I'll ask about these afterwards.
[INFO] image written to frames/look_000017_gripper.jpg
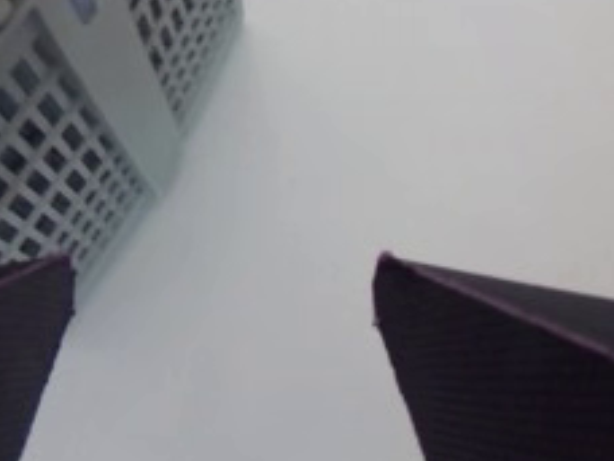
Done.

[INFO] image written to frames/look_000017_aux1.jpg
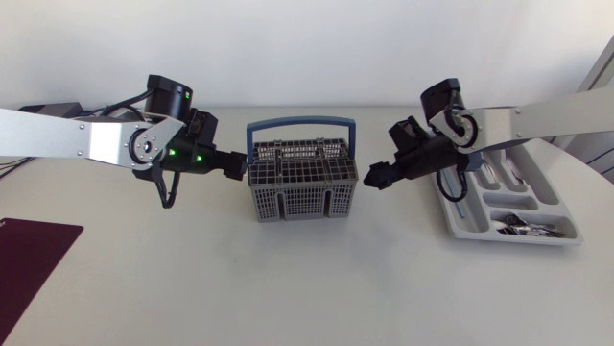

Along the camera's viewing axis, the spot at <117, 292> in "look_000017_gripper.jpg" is 19.8 centimetres out.
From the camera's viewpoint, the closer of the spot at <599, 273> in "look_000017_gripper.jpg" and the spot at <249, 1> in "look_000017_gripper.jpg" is the spot at <599, 273> in "look_000017_gripper.jpg".
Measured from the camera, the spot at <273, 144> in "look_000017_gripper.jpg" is 21.2 centimetres away.
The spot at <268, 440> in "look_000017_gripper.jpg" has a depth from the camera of 18.5 centimetres.
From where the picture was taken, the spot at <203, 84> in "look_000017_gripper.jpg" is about 21.0 centimetres away.
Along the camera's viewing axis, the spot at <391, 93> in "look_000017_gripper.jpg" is 21.7 centimetres out.
